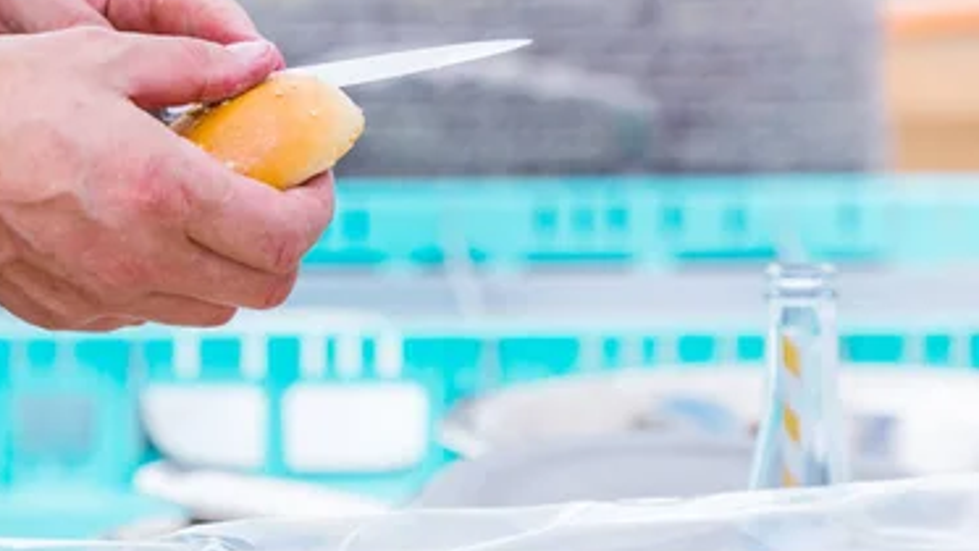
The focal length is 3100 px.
3D dist the knife at (387, 66) to the bread roll at (279, 129)	3.7 cm
viewer distance to the bread roll at (279, 129)	87.2 cm
